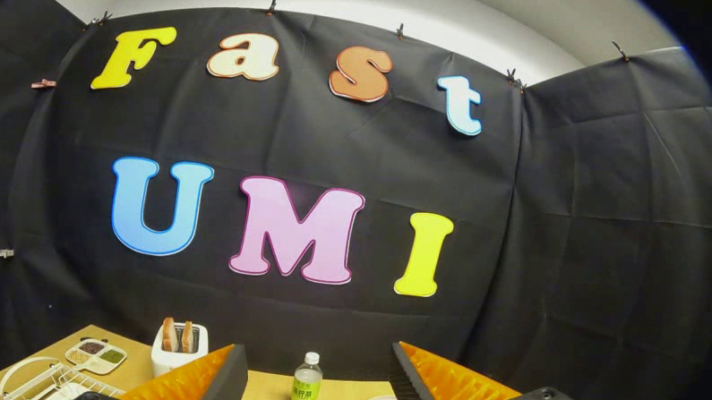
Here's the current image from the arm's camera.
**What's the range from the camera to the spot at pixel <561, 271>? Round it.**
~30 in.

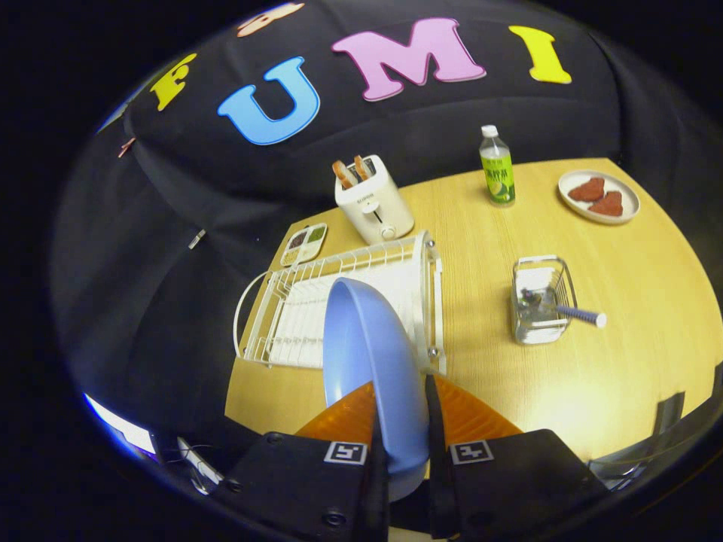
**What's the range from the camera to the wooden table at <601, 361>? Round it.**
~7 in.

